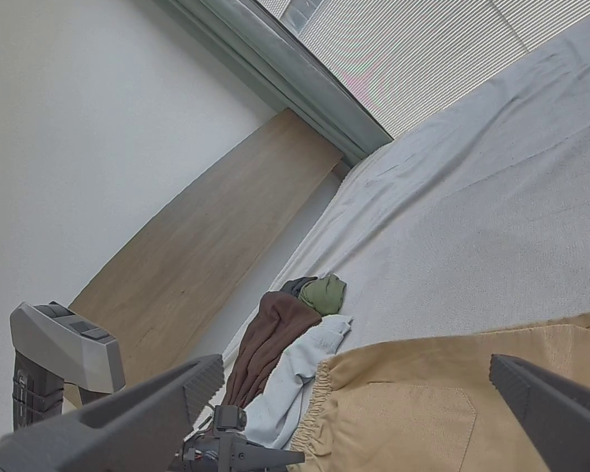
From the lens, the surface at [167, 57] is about 127cm away.
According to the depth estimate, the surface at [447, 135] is 71cm from the camera.
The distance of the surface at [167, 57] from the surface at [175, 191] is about 73cm.
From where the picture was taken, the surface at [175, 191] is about 113cm away.
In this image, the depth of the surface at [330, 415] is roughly 30cm.
